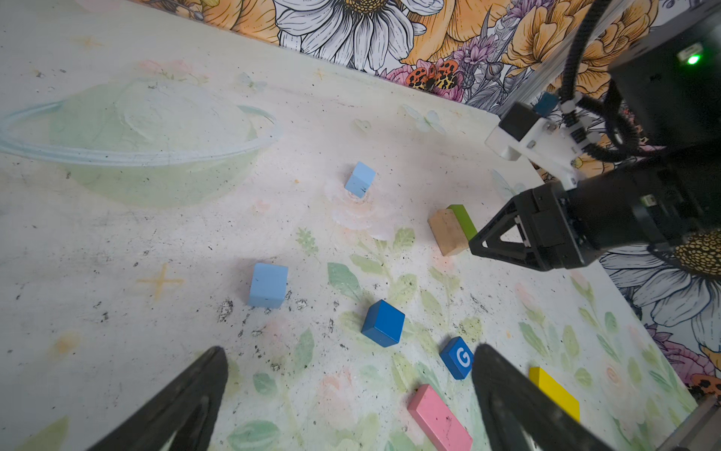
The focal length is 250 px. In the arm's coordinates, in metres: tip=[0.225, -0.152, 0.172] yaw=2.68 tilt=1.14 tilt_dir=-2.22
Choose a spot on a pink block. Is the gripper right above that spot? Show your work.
Pink block: at (439, 423)
Going straight down, the gripper lands at: (275, 396)
Gap right in the picture ~ 0.154 m
Gap up in the picture ~ -0.020 m
Picture right, in the arm's axes = (cos(yaw), sin(yaw)) = (cos(2.68), sin(2.68)) = (-0.895, 0.445)
Picture up, in the arm's axes = (-sin(yaw), cos(yaw)) = (-0.445, -0.895)
Move = gap right * picture right + gap up * picture up = 0.154 * (-0.895, 0.445) + (-0.020) * (-0.445, -0.895) = (-0.129, 0.086) m
Target = tip + move = (0.225, -0.152) + (-0.129, 0.086) = (0.096, -0.066) m
Distance to move = sqrt((-0.129)**2 + 0.086**2) = 0.155 m
Lined up (within 0.02 m)? 0.155 >= 0.02, so no
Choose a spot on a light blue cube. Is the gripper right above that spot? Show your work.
Light blue cube: at (269, 282)
Going straight down, the gripper lands at: (275, 396)
Gap right in the picture ~ -0.024 m
Gap up in the picture ~ 0.077 m
Picture right, in the arm's axes = (cos(yaw), sin(yaw)) = (cos(2.68), sin(2.68)) = (-0.895, 0.445)
Picture up, in the arm's axes = (-sin(yaw), cos(yaw)) = (-0.445, -0.895)
Move = gap right * picture right + gap up * picture up = -0.024 * (-0.895, 0.445) + 0.077 * (-0.445, -0.895) = (-0.013, -0.080) m
Target = tip + move = (0.225, -0.152) + (-0.013, -0.080) = (0.212, -0.232) m
Distance to move = sqrt((-0.013)**2 + (-0.080)**2) = 0.081 m
Lined up (within 0.02 m)? 0.081 >= 0.02, so no
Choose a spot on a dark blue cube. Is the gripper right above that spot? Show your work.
Dark blue cube: at (381, 329)
Going straight down, the gripper lands at: (275, 396)
Gap right in the picture ~ 0.088 m
Gap up in the picture ~ 0.049 m
Picture right, in the arm's axes = (cos(yaw), sin(yaw)) = (cos(2.68), sin(2.68)) = (-0.895, 0.445)
Picture up, in the arm's axes = (-sin(yaw), cos(yaw)) = (-0.445, -0.895)
Move = gap right * picture right + gap up * picture up = 0.088 * (-0.895, 0.445) + 0.049 * (-0.445, -0.895) = (-0.101, -0.005) m
Target = tip + move = (0.225, -0.152) + (-0.101, -0.005) = (0.124, -0.157) m
Distance to move = sqrt((-0.101)**2 + (-0.005)**2) = 0.101 m
Lined up (within 0.02 m)? 0.101 >= 0.02, so no
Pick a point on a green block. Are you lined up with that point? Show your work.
Green block: at (459, 210)
Going straight down, the gripper lands at: (275, 396)
Gap right in the picture ~ 0.238 m
Gap up in the picture ~ 0.227 m
Picture right, in the arm's axes = (cos(yaw), sin(yaw)) = (cos(2.68), sin(2.68)) = (-0.895, 0.445)
Picture up, in the arm's axes = (-sin(yaw), cos(yaw)) = (-0.445, -0.895)
Move = gap right * picture right + gap up * picture up = 0.238 * (-0.895, 0.445) + 0.227 * (-0.445, -0.895) = (-0.314, -0.097) m
Target = tip + move = (0.225, -0.152) + (-0.314, -0.097) = (-0.089, -0.249) m
Distance to move = sqrt((-0.314)**2 + (-0.097)**2) = 0.329 m
Lined up (within 0.02 m)? 0.329 >= 0.02, so no
